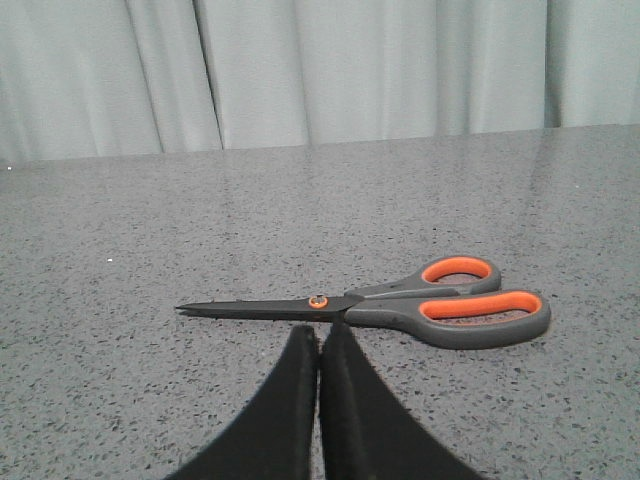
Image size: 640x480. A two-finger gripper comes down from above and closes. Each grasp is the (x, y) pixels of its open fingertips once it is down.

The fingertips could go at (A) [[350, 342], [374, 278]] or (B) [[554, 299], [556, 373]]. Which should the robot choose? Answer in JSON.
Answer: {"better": "A", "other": "slips"}

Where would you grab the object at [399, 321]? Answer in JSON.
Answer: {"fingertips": [[344, 289], [370, 341]]}

